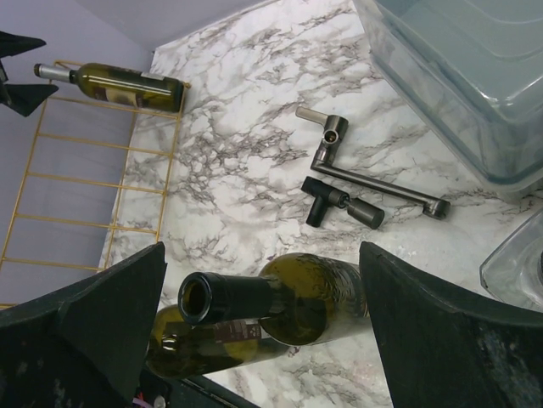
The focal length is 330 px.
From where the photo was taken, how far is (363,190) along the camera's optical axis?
17.83 inches

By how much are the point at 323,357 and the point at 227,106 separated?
485mm

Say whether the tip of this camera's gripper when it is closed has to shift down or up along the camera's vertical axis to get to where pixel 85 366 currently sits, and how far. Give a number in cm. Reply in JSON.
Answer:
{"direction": "down", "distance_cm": 2.3}

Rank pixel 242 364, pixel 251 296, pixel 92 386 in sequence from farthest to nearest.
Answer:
pixel 242 364
pixel 251 296
pixel 92 386

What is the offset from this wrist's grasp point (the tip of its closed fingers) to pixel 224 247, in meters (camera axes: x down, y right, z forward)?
(0.052, -0.081, 0.433)

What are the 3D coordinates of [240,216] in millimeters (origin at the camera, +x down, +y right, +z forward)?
(17, -58, 576)

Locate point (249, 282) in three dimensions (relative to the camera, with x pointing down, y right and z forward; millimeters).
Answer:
(48, -16, 211)

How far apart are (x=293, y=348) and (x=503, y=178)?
0.335 meters

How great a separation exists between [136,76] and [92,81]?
0.088 meters

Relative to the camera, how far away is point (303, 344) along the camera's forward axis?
0.251 meters

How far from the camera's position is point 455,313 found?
70 mm

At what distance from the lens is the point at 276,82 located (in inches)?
23.66

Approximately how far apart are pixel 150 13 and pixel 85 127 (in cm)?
31.8

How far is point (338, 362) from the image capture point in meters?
0.422

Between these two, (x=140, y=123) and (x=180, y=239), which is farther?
(x=140, y=123)

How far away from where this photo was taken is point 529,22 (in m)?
0.189

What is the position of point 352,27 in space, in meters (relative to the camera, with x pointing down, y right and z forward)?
(-0.287, 0.126, 0.531)

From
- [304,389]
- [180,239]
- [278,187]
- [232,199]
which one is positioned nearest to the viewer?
[304,389]

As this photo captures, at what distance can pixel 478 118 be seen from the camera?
222 millimetres

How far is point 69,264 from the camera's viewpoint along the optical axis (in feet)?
2.550

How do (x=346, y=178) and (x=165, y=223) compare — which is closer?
(x=346, y=178)

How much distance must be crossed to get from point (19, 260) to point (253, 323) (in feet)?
1.962

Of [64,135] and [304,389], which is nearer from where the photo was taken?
[304,389]

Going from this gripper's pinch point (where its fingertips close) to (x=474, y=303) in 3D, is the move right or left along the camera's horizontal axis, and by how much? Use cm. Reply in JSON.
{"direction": "right", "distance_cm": 5.3}

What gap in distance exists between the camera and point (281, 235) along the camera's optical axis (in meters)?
0.517

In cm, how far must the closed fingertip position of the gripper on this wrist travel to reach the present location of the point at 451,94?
19.4

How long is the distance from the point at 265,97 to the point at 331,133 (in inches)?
8.26
